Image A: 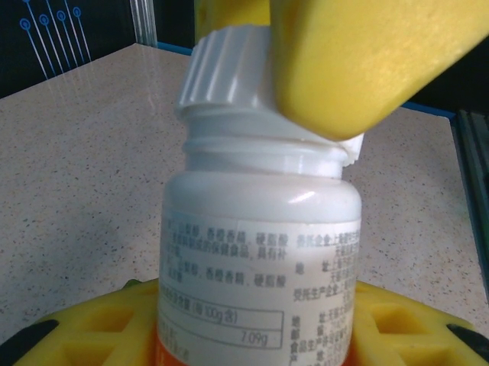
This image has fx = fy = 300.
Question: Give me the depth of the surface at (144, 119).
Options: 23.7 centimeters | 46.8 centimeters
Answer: 46.8 centimeters

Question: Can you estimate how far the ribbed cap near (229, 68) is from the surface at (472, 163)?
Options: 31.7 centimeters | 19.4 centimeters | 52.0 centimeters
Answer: 52.0 centimeters

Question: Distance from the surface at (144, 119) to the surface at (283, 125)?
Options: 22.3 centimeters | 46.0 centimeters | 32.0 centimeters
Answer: 46.0 centimeters

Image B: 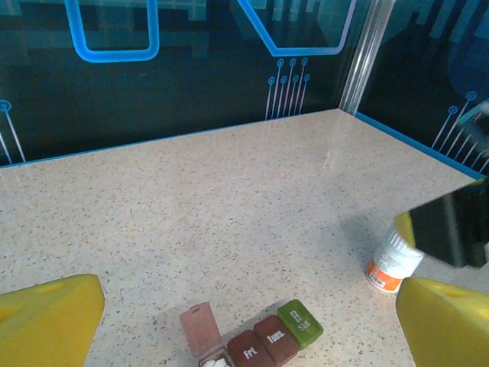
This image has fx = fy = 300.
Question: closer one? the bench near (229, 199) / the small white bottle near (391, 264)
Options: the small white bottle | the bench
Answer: the small white bottle

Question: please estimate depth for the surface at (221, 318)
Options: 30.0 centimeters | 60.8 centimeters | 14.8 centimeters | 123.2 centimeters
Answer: 30.0 centimeters

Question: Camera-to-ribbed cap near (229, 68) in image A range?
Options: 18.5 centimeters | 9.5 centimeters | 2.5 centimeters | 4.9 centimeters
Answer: 4.9 centimeters

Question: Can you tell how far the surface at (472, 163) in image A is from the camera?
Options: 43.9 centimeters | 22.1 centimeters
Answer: 43.9 centimeters

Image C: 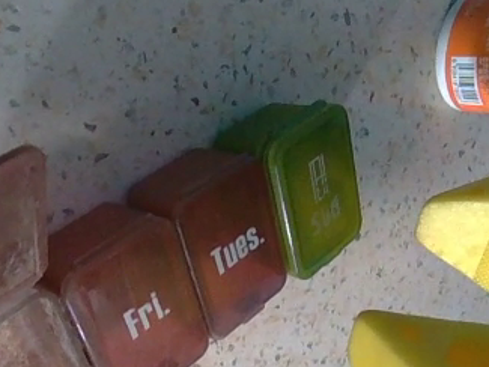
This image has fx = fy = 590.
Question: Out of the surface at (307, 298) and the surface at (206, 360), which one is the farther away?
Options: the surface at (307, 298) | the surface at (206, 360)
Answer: the surface at (307, 298)

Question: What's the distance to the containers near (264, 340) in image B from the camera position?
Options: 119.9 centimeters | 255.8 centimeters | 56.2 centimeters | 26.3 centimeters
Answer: 26.3 centimeters

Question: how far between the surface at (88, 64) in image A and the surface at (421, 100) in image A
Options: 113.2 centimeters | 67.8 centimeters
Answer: 67.8 centimeters

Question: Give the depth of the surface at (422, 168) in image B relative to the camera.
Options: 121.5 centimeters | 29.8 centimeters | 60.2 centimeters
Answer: 60.2 centimeters

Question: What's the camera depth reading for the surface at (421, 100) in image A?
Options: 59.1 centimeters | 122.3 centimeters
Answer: 59.1 centimeters

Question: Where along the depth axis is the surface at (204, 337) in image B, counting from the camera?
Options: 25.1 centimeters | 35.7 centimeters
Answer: 25.1 centimeters

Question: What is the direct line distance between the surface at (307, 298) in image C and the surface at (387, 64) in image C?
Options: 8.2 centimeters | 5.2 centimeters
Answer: 8.2 centimeters

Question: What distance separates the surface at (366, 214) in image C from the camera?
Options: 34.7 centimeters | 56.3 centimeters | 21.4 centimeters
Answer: 21.4 centimeters

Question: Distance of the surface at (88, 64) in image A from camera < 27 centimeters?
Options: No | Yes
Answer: No

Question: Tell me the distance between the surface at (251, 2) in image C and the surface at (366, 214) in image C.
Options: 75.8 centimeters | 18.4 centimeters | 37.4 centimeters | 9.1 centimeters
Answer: 9.1 centimeters

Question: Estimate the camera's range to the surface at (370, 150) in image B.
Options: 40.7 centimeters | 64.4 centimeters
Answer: 64.4 centimeters

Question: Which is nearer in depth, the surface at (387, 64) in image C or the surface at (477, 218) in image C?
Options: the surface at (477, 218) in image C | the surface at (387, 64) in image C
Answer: the surface at (477, 218) in image C

